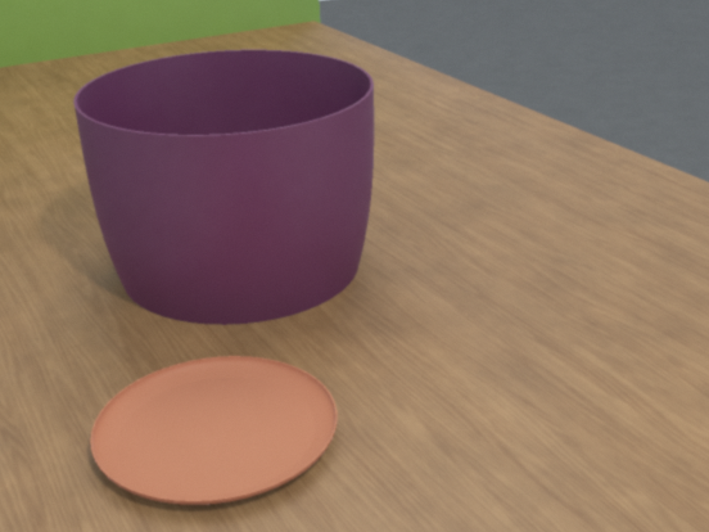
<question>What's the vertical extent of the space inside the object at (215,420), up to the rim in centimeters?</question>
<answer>~1 cm</answer>
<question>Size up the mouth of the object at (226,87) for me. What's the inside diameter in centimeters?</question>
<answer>~25 cm</answer>
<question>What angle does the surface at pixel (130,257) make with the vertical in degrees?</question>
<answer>~8°</answer>
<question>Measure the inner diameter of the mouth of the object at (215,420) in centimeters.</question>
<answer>~17 cm</answer>
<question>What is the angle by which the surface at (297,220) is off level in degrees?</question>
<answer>~85°</answer>
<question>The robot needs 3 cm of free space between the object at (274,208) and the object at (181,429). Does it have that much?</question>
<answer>Yes</answer>
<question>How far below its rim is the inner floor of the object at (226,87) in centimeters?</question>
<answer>~16 cm</answer>
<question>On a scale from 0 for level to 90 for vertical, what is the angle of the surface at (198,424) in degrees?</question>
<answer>~0°</answer>
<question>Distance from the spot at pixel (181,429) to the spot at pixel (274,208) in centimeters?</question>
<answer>~19 cm</answer>
